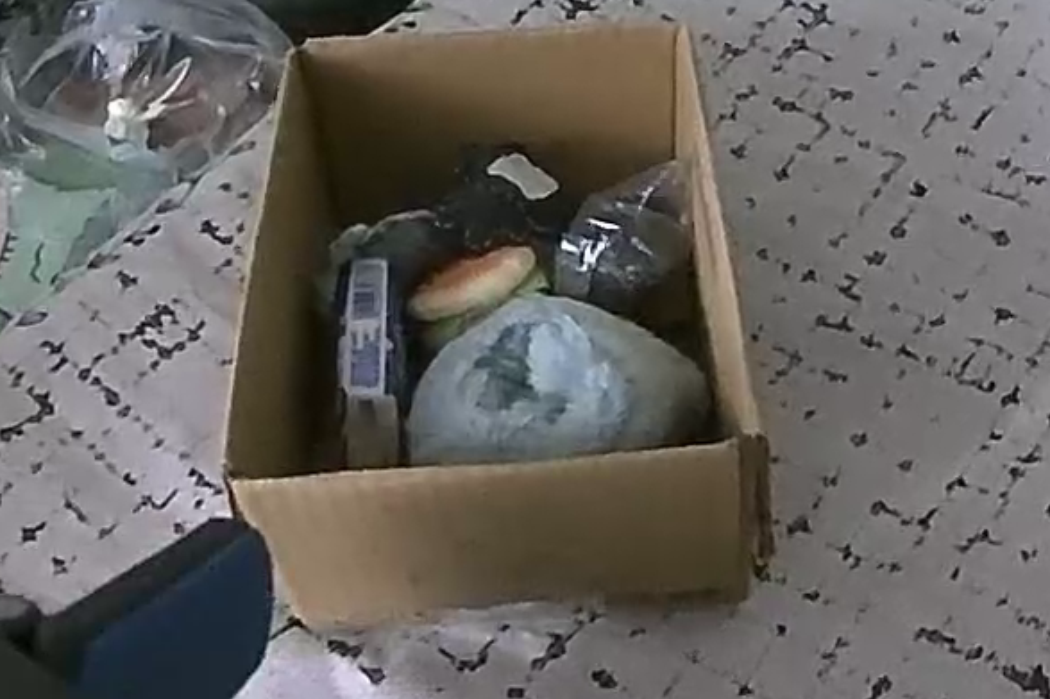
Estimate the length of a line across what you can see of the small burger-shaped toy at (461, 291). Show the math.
Real size ~ 4.8 cm
Edge pixels: (415, 319), (532, 250)
Apparent size = sqrt((532 - 415)**2 + (319 - 250)**2) = 136 px
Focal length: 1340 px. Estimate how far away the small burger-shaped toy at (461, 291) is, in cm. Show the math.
Distance = focal length * real size / apparent size = 1340 * 4.8 / 136 = 47.3 cm
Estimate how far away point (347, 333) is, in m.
0.440
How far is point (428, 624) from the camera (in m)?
0.423
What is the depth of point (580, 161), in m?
0.538
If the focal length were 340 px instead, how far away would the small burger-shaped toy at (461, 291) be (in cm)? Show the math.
Distance = focal length * real size / apparent size = 340 * 4.8 / 136 = 12.0 cm
